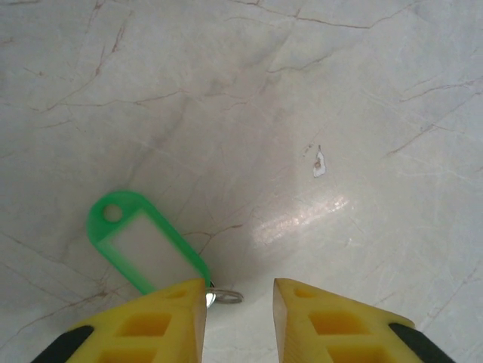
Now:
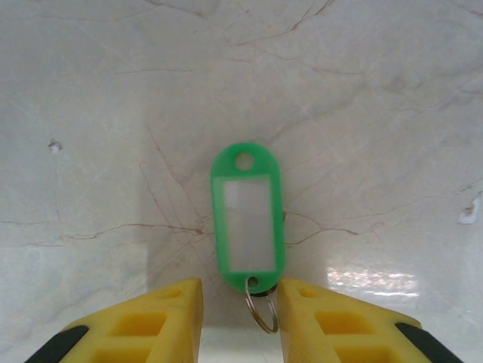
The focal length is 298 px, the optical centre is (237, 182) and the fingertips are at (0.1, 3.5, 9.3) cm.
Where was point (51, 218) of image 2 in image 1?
out of view
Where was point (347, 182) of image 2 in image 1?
[213, 188]
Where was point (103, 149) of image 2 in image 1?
out of view
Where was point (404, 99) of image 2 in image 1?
[228, 97]
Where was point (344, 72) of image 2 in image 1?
[165, 95]
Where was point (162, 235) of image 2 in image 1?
[68, 316]
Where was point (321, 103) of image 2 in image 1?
[157, 131]
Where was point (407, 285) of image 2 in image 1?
[300, 244]
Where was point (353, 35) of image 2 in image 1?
[157, 58]
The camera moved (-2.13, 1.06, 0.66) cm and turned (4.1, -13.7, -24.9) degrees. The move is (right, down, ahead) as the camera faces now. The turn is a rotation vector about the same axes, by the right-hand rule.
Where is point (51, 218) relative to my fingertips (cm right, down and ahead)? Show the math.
In image 1: out of view, so can't triangulate
Depth by eye ≈ 9.8 cm
Right of the camera = (x − centre x) × depth ÷ focal length = (51 − 237) × 9.8 ÷ 298 = -6.1 cm
Down from the camera = (y − centre y) × depth ÷ focal length = (218 − 182) × 9.8 ÷ 298 = 1.2 cm
Offset = (right, down, depth) − fingertips = (-6.1, 1.2, 9.8) − (0.1, 3.5, 9.3) = (-6.2, -2.3, 0.5) cm
Would the fingertips close on that exact spot? no
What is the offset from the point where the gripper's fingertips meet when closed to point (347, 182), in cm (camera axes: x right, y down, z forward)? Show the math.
In image 1: (213, 188)
Lens distortion: small
Without the rotation = (213, 188) rotated by (-4.1, 13.7, 24.9) degrees = (278, 214)
Disparity in x = 278 − 347 = -69 px
Pixels from centre = 278 − 237 = 41 px
Depth = (focal length × move right − pixels from centre × move ahead) ÷ disparity = (298 × (-2.13) − 41 × 0.66) ÷ (-69) = (-634.74 − 27.06) ÷ (-69) = -661.8 ÷ (-69) = 9.6 cm
Right of the camera = (x − centre x) × depth ÷ focal length = (347 − 237) × 9.6 ÷ 298 = 3.5 cm
Down from the camera = (y − centre y) × depth ÷ focal length = (182 − 182) × 9.6 ÷ 298 = 0.0 cm
Offset = (right, down, depth) − fingertips = (3.5, 0.0, 9.6) − (0.1, 3.5, 9.3) = (3.4, -3.5, 0.3) cm
Would the fingertips close on that exact spot? no
